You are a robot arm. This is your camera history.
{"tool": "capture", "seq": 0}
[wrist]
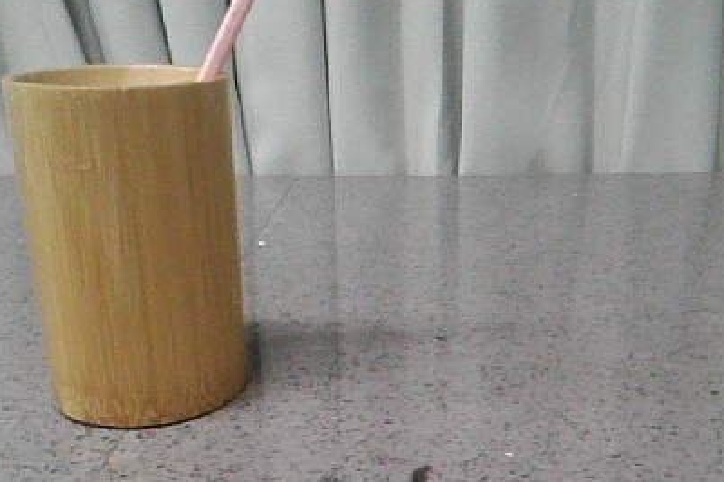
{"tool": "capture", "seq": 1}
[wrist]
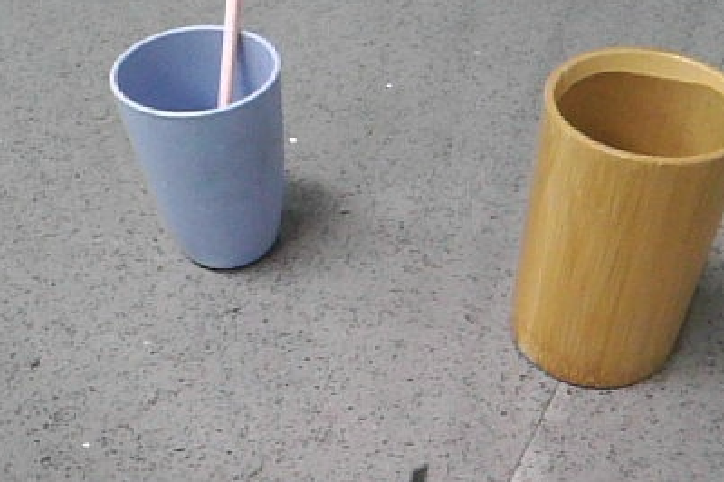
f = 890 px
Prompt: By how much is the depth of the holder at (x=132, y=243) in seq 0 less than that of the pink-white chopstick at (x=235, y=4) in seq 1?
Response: 11.1 cm.

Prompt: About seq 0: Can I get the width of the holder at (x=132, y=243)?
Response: 7.8 cm.

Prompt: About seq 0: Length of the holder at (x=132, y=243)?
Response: 14.9 cm.

